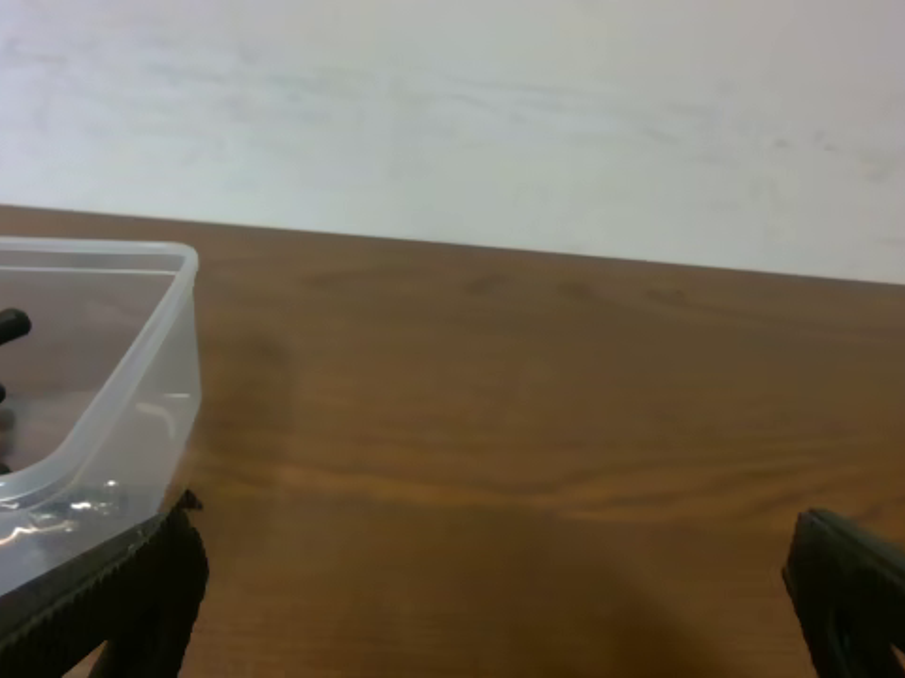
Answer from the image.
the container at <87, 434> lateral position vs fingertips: Left: 14.4 cm.
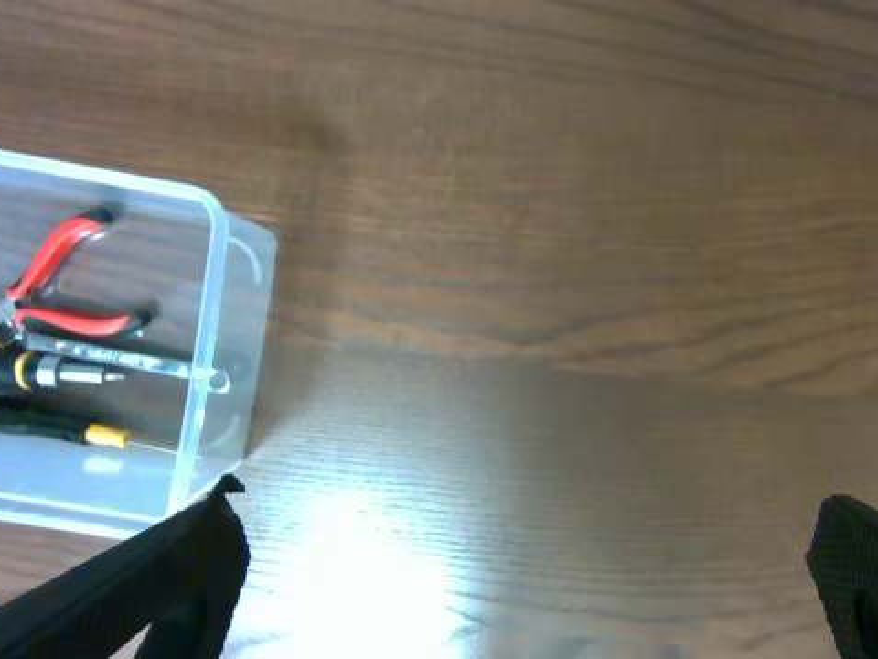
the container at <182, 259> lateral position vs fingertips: Left: 23.2 cm.
